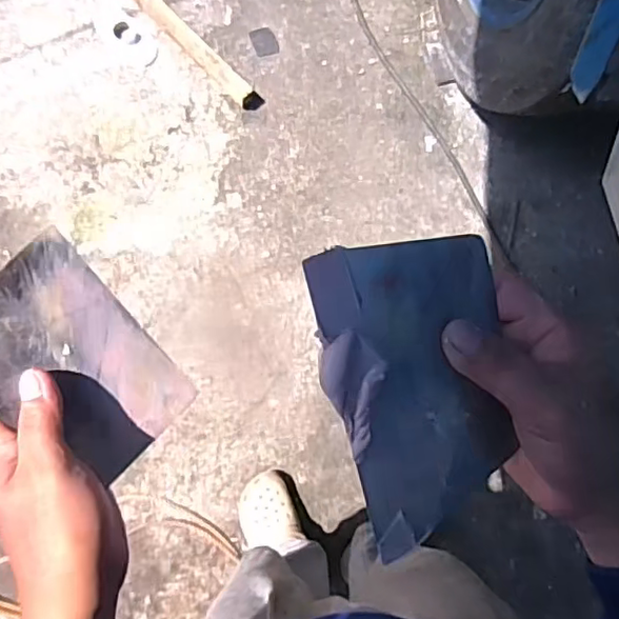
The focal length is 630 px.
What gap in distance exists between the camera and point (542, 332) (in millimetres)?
297

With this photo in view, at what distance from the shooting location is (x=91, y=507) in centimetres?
32.1

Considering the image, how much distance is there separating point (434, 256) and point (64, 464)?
0.21 metres

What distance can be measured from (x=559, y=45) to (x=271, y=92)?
0.68 m

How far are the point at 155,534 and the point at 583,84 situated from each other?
3.965 ft

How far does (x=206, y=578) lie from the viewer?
134.3cm

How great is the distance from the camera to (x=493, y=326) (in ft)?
1.01

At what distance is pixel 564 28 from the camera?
1.17 metres

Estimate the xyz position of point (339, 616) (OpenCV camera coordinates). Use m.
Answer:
(0.028, 0.284, 0.580)

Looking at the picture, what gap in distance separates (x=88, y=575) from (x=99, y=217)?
1.27 metres

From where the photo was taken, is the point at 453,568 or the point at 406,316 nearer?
the point at 406,316

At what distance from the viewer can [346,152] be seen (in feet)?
5.17

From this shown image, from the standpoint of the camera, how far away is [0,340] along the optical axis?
1.129ft

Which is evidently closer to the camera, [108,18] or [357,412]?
[357,412]

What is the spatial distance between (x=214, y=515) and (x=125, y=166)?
832 mm

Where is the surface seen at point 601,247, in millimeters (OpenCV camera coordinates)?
(770, -162, 1653)

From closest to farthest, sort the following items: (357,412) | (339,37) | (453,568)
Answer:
(357,412) < (453,568) < (339,37)

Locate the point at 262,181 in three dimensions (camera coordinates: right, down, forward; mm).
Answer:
(-114, -310, 1520)

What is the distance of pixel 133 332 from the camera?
1.307 ft

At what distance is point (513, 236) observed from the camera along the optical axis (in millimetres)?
1611

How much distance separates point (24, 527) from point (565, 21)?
1.22 m

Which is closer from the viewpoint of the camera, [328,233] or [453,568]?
[453,568]

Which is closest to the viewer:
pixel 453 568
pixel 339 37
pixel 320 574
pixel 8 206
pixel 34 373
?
pixel 34 373
